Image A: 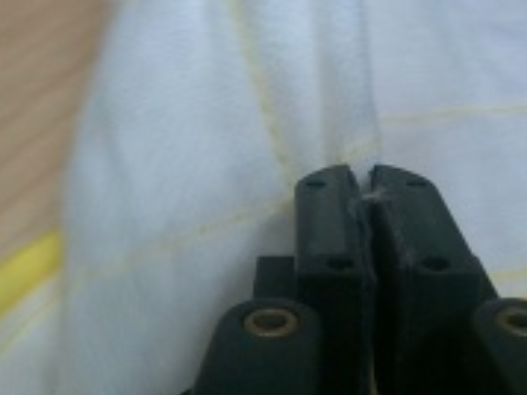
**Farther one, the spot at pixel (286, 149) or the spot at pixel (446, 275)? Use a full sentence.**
Looking at the spot at pixel (286, 149) and the spot at pixel (446, 275), the one further back is the spot at pixel (286, 149).

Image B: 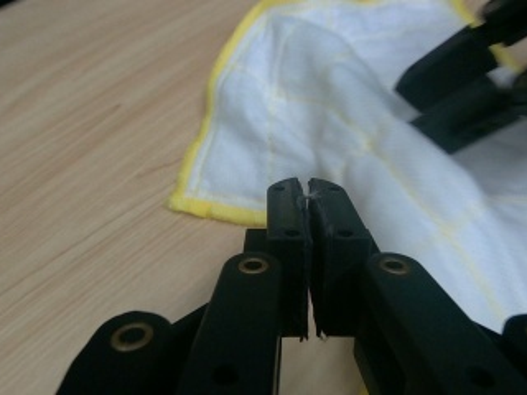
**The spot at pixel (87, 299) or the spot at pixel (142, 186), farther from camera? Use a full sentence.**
When the spot at pixel (87, 299) and the spot at pixel (142, 186) are compared by camera distance, the farther is the spot at pixel (142, 186).

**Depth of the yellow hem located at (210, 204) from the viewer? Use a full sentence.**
The yellow hem located at (210, 204) appears at a camera distance of 17.0 centimetres.

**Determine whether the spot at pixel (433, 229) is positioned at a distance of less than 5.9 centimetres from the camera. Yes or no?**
No.

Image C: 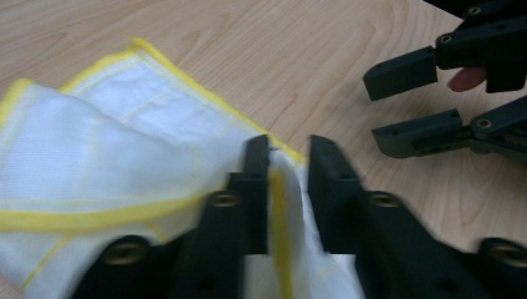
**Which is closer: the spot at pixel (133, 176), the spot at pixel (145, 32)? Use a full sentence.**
Measured from the camera, the closer of the spot at pixel (133, 176) and the spot at pixel (145, 32) is the spot at pixel (133, 176).

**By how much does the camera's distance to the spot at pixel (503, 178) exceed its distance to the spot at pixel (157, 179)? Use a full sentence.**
Taking the spot at pixel (157, 179) as the reference, the spot at pixel (503, 178) is farther away by 4.9 centimetres.

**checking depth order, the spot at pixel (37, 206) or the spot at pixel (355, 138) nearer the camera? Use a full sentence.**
Of the spot at pixel (355, 138) and the spot at pixel (37, 206), the one nearer the lens is the spot at pixel (37, 206).

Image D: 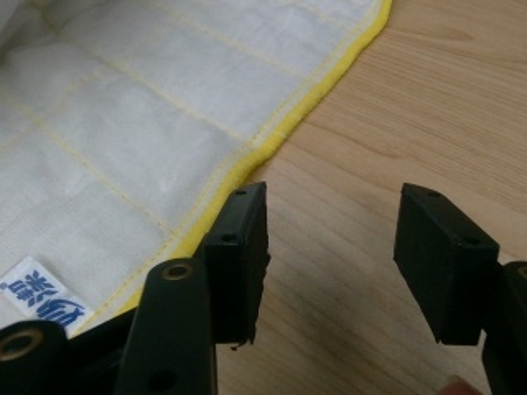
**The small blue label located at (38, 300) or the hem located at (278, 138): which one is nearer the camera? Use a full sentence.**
Of the small blue label located at (38, 300) and the hem located at (278, 138), nearest the camera position is the small blue label.

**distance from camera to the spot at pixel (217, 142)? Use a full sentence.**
The range from the camera to the spot at pixel (217, 142) is 15.1 centimetres.

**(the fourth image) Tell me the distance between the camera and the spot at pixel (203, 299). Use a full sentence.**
From the lens, the spot at pixel (203, 299) is about 6.3 centimetres away.

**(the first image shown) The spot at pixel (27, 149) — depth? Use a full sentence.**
From the lens, the spot at pixel (27, 149) is about 14.5 centimetres away.

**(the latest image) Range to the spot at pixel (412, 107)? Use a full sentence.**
Looking through the camera, the spot at pixel (412, 107) is about 15.5 centimetres away.

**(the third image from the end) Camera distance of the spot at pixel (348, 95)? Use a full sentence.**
The camera sees the spot at pixel (348, 95) at a depth of 15.7 centimetres.

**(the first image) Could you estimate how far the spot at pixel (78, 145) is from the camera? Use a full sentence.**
Looking through the camera, the spot at pixel (78, 145) is about 13.3 centimetres away.

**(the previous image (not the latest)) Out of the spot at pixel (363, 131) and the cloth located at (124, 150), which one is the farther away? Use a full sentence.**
Seen from the camera, of the spot at pixel (363, 131) and the cloth located at (124, 150) the further one is the spot at pixel (363, 131).

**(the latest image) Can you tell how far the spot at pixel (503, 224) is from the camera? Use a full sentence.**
Seen from the camera, the spot at pixel (503, 224) lies at a depth of 12.3 centimetres.

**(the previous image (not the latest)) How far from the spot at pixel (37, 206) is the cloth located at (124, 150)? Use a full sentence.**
In the real scene, the cloth located at (124, 150) and the spot at pixel (37, 206) are separated by 4.5 centimetres, point to point.

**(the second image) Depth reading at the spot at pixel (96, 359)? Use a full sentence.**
From the lens, the spot at pixel (96, 359) is about 5.3 centimetres away.

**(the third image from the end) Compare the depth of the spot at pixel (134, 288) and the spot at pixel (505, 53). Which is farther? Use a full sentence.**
Between the spot at pixel (134, 288) and the spot at pixel (505, 53), the more distant from the lens is the spot at pixel (505, 53).

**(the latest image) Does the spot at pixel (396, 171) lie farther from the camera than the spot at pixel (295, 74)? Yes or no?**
No.

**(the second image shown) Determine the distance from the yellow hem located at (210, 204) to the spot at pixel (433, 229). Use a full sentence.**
The distance separating the yellow hem located at (210, 204) and the spot at pixel (433, 229) is roughly 10.0 centimetres.

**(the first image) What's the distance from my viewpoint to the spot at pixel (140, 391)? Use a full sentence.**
The spot at pixel (140, 391) lies at roughly 9.9 centimetres from the camera.

